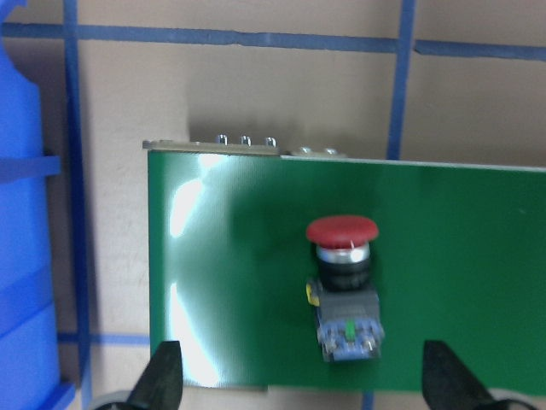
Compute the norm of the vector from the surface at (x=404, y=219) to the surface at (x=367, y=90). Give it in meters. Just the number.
0.107
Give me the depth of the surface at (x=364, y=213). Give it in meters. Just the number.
0.239
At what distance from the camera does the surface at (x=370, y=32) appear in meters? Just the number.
0.286
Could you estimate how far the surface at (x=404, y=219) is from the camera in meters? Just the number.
0.240
